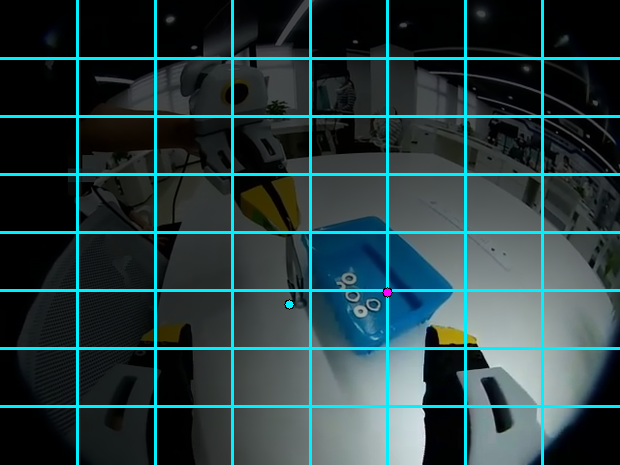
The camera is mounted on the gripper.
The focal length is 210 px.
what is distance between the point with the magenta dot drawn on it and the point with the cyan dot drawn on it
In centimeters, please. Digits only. 12.7
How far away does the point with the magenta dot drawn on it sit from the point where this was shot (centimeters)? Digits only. 24.6
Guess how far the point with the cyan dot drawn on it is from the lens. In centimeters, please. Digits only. 24.0
